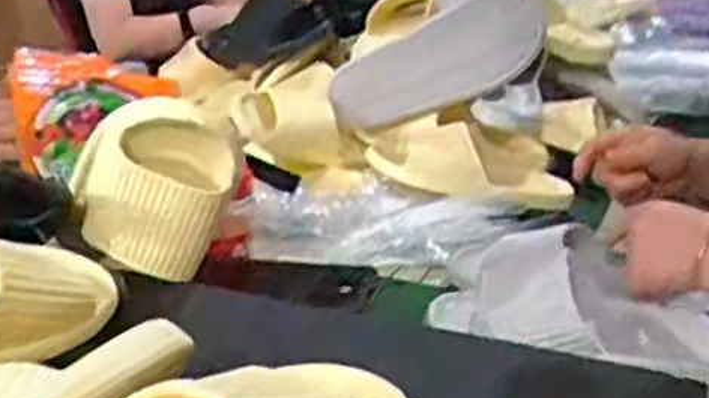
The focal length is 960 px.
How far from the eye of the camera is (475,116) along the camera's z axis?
1289 millimetres

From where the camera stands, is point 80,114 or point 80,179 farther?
point 80,114

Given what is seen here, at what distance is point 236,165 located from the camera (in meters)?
0.73

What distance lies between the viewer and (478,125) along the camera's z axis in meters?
1.30

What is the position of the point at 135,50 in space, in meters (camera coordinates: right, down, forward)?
(-0.507, -0.345, 2.221)

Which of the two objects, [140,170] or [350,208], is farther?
[350,208]

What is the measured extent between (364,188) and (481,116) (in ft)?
0.75

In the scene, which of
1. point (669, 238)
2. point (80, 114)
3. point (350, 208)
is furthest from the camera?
point (350, 208)

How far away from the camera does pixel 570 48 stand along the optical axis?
138.9 cm

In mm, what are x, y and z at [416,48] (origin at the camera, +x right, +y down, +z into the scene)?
(86, -207, 1317)

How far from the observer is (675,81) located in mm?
2045

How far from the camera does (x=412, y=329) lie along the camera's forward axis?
702 mm

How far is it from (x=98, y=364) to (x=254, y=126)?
2.582 ft

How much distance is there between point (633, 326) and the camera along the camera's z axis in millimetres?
844

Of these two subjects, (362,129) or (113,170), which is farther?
(362,129)

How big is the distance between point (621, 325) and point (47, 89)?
57.2 cm

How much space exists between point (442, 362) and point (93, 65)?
0.45 metres

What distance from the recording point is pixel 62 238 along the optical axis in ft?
2.42

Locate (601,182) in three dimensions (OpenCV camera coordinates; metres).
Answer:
(0.253, -0.017, 0.977)

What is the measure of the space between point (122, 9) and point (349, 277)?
63.86 inches

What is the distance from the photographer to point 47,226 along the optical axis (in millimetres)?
729

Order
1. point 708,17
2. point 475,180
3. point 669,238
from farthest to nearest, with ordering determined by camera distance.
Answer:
point 708,17 → point 475,180 → point 669,238

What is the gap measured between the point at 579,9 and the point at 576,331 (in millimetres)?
1511
